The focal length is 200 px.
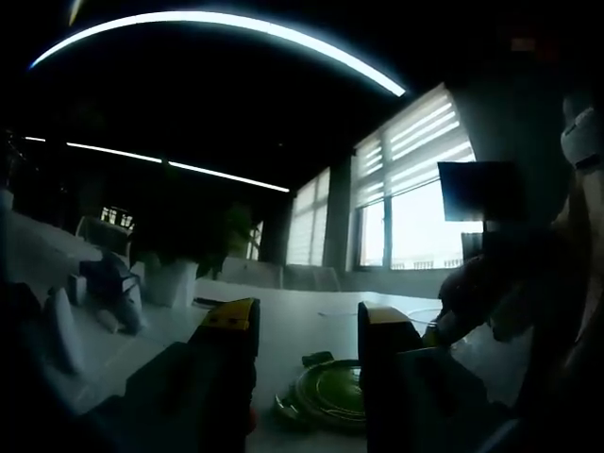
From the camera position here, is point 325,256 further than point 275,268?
Yes

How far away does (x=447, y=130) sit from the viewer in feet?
4.606

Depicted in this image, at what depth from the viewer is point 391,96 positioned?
77.91 inches

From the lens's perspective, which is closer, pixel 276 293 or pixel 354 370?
pixel 354 370

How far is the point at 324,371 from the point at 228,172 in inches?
160.63

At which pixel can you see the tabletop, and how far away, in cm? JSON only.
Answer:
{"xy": [293, 326], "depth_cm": 43.5}

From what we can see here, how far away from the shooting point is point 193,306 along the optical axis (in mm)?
415

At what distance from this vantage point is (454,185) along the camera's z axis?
0.903 meters

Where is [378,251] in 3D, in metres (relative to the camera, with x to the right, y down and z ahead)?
(0.797, 0.406, 2.126)

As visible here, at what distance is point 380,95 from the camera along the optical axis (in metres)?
1.996

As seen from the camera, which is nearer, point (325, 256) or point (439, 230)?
point (439, 230)

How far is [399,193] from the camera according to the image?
1.948 metres

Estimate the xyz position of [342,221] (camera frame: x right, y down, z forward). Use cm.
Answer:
(47.5, 8.2, 276.3)

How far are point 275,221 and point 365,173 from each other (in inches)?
130.58

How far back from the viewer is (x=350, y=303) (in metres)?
0.855

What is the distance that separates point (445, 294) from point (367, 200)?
2.299 meters

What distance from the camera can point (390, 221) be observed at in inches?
79.81

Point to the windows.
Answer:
[415, 198]

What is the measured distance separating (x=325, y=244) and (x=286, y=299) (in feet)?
7.417
